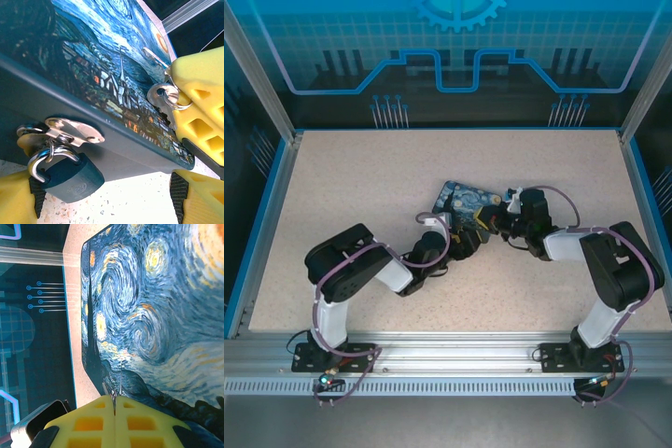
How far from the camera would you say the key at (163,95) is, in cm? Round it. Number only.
9

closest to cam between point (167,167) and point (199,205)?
point (199,205)

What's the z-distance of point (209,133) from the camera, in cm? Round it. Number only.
9

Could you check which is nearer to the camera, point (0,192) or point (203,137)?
point (0,192)

